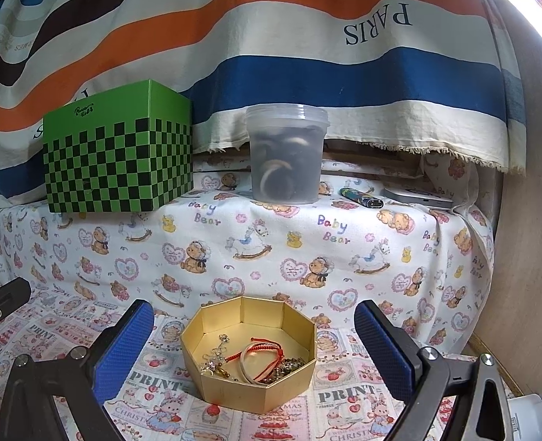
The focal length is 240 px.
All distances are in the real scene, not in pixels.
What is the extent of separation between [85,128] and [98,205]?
0.285 ft

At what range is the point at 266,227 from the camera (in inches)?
9.38

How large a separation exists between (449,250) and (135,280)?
38.5 cm

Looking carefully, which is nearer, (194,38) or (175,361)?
(175,361)

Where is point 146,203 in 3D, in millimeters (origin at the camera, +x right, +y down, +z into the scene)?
(-121, -18, 211)

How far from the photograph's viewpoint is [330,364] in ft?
0.66

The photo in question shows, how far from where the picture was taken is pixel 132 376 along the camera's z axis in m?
0.16

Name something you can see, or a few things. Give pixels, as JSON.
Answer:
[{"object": "red cord bracelet", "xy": [266, 346]}]

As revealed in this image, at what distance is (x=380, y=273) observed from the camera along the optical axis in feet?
0.79

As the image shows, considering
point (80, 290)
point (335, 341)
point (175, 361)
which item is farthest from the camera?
point (80, 290)

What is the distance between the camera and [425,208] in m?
0.24

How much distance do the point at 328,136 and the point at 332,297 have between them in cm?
20.8

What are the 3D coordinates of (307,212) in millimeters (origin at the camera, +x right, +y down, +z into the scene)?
(35, -8, 233)

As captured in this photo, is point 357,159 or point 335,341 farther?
point 357,159

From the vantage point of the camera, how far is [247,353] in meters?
0.21

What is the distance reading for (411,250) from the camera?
0.778ft

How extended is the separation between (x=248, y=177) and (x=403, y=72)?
0.801ft

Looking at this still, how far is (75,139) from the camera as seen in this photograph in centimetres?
18.8
